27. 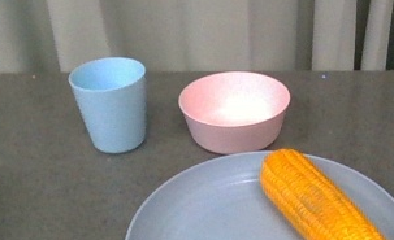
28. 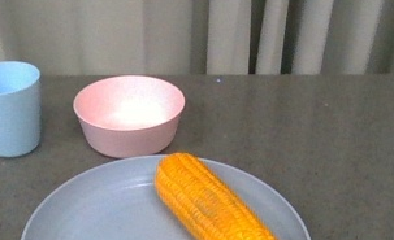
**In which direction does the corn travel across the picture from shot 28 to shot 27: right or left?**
right

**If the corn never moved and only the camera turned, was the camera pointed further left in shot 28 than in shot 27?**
no

